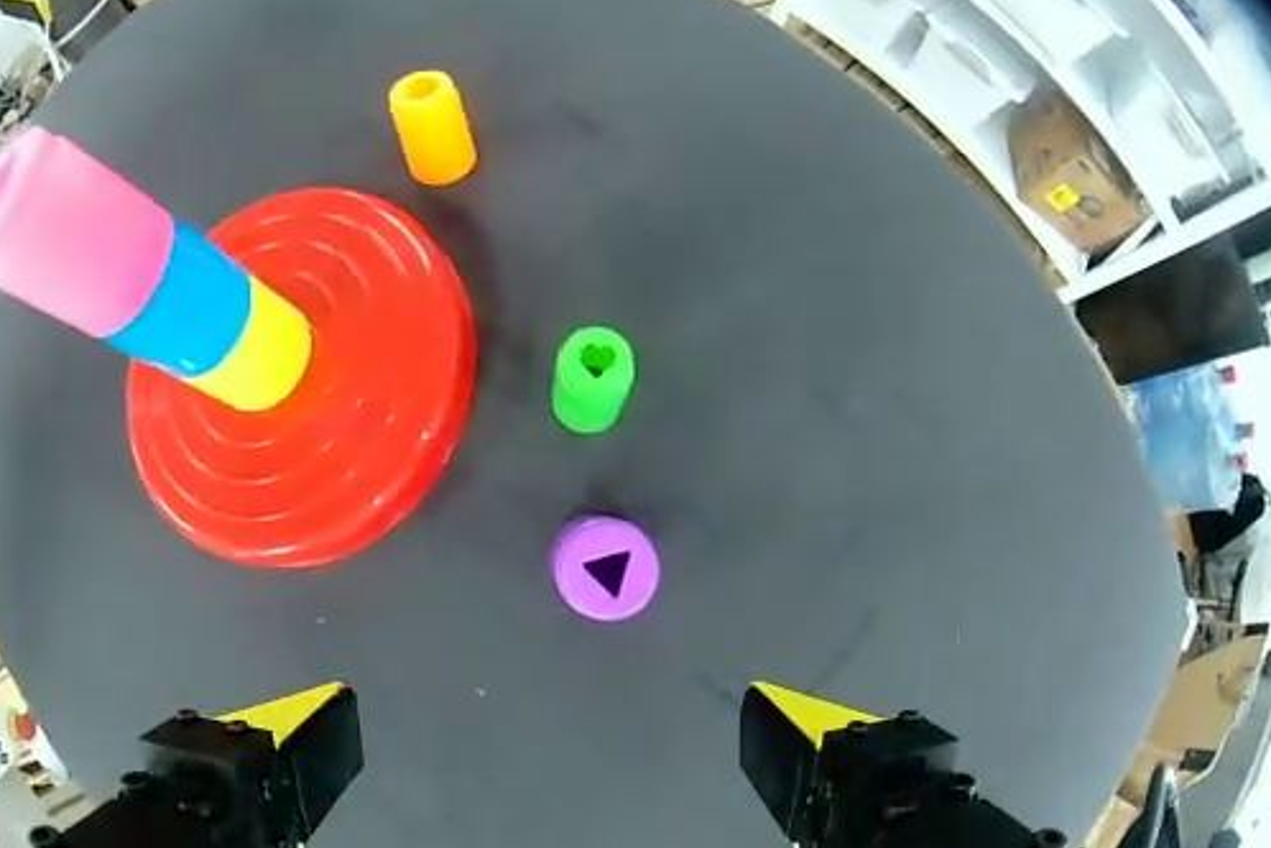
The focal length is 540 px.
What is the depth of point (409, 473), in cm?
19.5
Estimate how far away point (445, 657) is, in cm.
21.1
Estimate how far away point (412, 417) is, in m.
0.19
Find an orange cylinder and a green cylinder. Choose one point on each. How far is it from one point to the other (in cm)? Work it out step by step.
Orange cylinder: at (430, 113), depth ≈ 17.2 cm
Green cylinder: at (593, 379), depth ≈ 16.3 cm
Difference across the image ≈ 13.6 cm
Depth difference = 17.2 − 16.3 = 0.9 cm
Total distance = √(difference across the image² + depth difference²) = √(13.6² + 0.9²) = 13.6 cm
